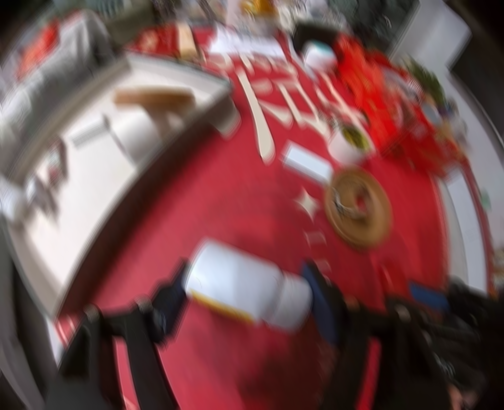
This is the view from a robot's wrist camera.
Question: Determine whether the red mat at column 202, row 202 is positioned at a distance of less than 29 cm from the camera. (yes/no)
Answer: yes

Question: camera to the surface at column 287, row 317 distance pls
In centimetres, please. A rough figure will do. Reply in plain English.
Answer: The camera is separated from the surface at column 287, row 317 by 8 cm.

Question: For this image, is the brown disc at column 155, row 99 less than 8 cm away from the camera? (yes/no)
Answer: no

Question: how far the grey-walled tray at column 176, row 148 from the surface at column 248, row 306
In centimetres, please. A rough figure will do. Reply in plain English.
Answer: Going straight from the grey-walled tray at column 176, row 148 to the surface at column 248, row 306 covers 14 cm.

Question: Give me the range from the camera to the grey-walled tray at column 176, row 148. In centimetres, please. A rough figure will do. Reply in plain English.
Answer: In camera coordinates, the grey-walled tray at column 176, row 148 has a depth of 16 cm.

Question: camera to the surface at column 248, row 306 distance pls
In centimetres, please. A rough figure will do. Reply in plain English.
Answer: The depth of the surface at column 248, row 306 is 8 cm.

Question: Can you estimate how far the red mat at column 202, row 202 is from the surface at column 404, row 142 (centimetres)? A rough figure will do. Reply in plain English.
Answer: The vector from the surface at column 404, row 142 to the red mat at column 202, row 202 has a length of 26 cm.

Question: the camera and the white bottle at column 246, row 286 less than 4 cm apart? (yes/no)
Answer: no

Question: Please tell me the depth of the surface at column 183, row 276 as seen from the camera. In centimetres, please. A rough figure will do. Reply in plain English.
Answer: In this image, the depth of the surface at column 183, row 276 is roughly 9 cm.

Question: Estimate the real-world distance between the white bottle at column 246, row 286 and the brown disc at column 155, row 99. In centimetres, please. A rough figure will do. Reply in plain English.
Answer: Straight-line distance, the white bottle at column 246, row 286 to the brown disc at column 155, row 99: 15 cm.

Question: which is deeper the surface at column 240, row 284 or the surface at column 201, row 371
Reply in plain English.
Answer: Between the surface at column 240, row 284 and the surface at column 201, row 371, the one lying at greater depth is the surface at column 201, row 371.

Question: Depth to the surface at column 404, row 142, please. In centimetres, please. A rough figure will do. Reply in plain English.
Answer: Seen from the camera, the surface at column 404, row 142 lies at a depth of 18 cm.

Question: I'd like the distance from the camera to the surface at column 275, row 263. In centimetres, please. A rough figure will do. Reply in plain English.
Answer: From the lens, the surface at column 275, row 263 is about 15 cm away.

